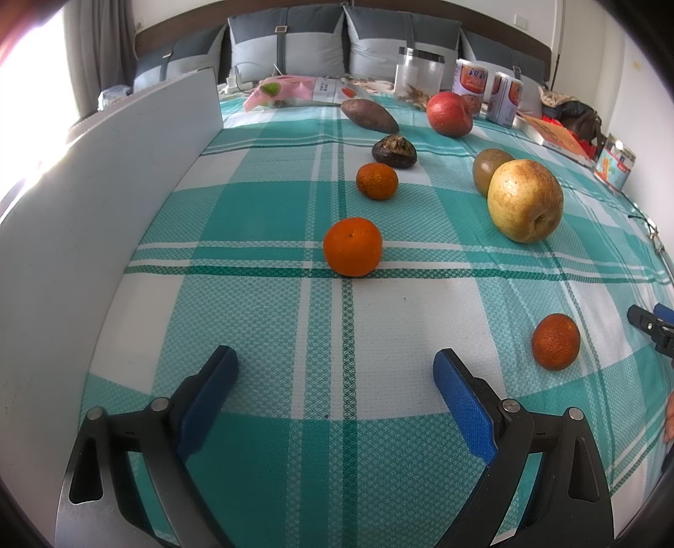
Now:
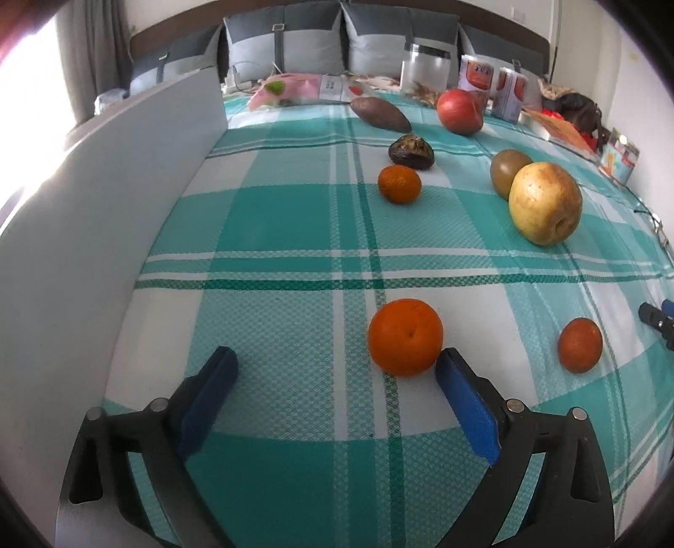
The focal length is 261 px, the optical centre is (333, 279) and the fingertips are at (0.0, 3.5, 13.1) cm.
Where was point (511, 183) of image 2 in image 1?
[490, 180]
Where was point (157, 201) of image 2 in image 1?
[150, 194]
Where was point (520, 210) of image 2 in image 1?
[497, 206]
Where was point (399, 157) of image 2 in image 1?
[381, 156]
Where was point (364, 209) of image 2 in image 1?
[341, 204]
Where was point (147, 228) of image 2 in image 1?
[139, 219]
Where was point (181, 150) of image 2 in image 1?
[176, 147]
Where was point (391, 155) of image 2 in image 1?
[374, 154]
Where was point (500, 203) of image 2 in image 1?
[481, 201]
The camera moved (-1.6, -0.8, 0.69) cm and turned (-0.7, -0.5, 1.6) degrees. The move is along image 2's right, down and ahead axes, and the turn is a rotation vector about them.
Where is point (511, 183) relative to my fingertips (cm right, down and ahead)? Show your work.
Match in image 1: (490, 180)
Lens distortion: too large to triangulate
Depth: about 17.1 cm
Right of the camera: about 15.0 cm
Down from the camera: about -8.0 cm
From the fingertips = (right, down, depth) - fingertips = (15.0, -8.0, 17.1) - (0.0, 3.5, 13.1) = (15.0, -11.5, 4.0) cm
Would the fingertips close on that exact spot? no
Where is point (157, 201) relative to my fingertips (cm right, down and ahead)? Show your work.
Match in image 1: (150, 194)
Lens distortion: too large to triangulate
Depth: about 16.6 cm
Right of the camera: about -14.0 cm
Down from the camera: about -6.1 cm
From the fingertips = (right, down, depth) - fingertips = (-14.0, -6.1, 16.6) - (0.0, 3.5, 13.1) = (-14.0, -9.6, 3.5) cm
Would the fingertips close on that exact spot? no
